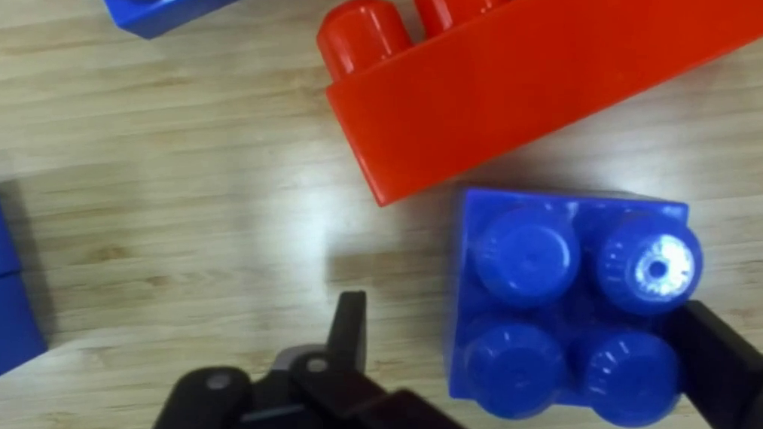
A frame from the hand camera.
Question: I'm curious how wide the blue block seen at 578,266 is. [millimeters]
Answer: Somewhere near 55 mm.

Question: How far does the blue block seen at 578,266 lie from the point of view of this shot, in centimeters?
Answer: Somewhere near 14.2 cm.

